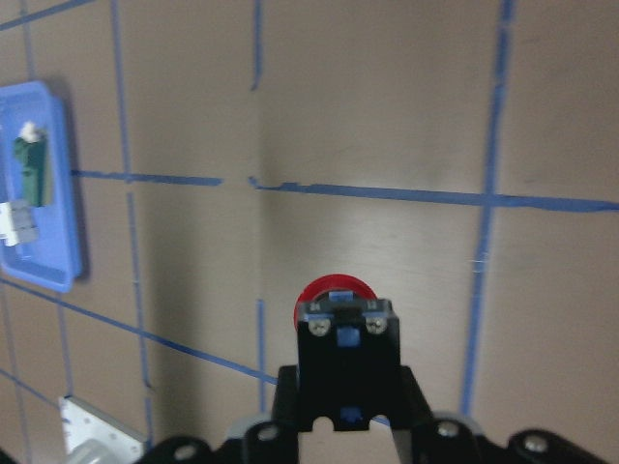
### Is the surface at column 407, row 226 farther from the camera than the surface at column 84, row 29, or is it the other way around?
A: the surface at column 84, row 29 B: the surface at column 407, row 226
A

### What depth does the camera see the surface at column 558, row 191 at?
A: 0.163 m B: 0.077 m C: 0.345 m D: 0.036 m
C

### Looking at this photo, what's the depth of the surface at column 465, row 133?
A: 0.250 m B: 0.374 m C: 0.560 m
B

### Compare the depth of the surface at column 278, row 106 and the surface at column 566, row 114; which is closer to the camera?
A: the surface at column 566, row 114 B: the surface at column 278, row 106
A

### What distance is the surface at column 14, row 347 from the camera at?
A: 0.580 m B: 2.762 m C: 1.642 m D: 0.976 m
D

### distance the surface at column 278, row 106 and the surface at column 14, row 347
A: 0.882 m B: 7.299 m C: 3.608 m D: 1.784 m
A

